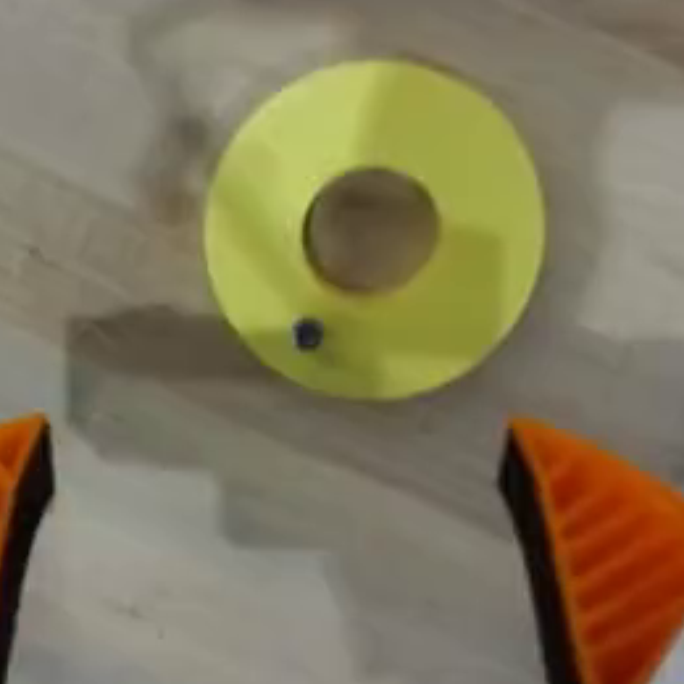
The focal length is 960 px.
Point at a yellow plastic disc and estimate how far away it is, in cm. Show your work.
Position in the image: (377, 224)
Endpoints: (206, 230), (543, 230)
Size in the image = 543 - 206 = 337 px
Actual size ≈ 8.8 cm
Distance = focal length × actual size / size in the image = 960 × 8.8 / 337 = 25.1 cm
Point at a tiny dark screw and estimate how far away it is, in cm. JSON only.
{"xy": [309, 335], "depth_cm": 26.2}
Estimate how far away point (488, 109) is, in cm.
24.0
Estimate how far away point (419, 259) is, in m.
0.265
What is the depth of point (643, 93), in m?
0.251
